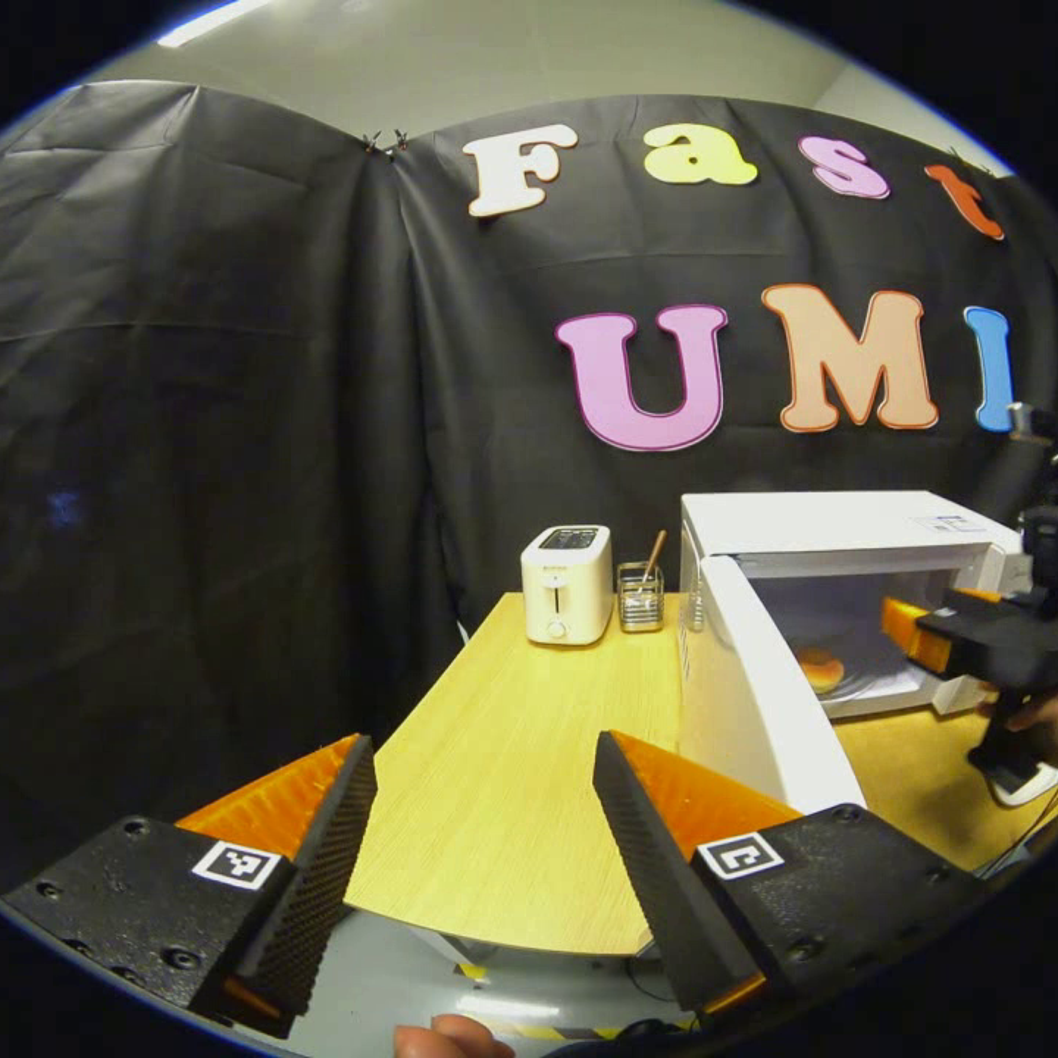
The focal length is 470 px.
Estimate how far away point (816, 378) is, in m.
0.643
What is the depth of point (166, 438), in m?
0.457
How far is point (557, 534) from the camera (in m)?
0.766
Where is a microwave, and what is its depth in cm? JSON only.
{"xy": [795, 556], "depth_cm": 34.5}
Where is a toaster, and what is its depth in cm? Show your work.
Position in the image: (567, 556)
Edges: (523, 588), (611, 583)
Apparent size = sqrt((611 - 523)**2 + (588 - 583)**2) = 88 px
Actual size ~ 13.3 cm
Distance = focal length * actual size / apparent size = 470 * 13.3 / 88 = 71.0 cm
